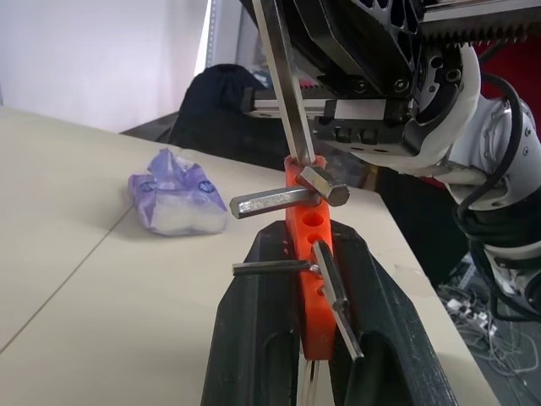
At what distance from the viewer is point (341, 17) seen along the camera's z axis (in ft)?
0.253

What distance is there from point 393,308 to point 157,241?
33.5cm

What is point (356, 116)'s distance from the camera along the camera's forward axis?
0.397 ft

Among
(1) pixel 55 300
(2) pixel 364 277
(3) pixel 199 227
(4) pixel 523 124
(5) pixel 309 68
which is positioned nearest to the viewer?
(2) pixel 364 277

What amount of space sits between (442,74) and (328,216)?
0.287 feet

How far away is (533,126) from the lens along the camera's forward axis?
0.211 m

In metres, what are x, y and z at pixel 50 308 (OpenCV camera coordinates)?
(-0.174, 0.082, 0.262)

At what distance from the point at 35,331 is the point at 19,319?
0.018 metres

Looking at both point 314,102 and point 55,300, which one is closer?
point 314,102

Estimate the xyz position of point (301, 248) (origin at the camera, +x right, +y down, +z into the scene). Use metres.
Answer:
(0.007, 0.009, 0.072)

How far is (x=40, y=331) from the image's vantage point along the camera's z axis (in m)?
0.243

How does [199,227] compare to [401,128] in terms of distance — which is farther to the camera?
[199,227]

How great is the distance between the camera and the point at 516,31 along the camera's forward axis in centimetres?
10.0

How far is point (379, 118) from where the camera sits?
11.7 cm

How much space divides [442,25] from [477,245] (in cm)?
19.6

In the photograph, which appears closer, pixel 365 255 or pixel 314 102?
pixel 365 255

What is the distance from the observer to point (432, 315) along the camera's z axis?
36.6cm

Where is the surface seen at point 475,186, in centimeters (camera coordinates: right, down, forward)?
(13.8, -1.2, 22.2)

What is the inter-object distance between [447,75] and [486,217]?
0.489ft

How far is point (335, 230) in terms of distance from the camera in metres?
0.081

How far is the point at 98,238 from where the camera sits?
348 mm

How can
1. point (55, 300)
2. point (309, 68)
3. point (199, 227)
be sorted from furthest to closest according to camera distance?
point (199, 227), point (55, 300), point (309, 68)

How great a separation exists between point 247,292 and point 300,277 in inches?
0.45
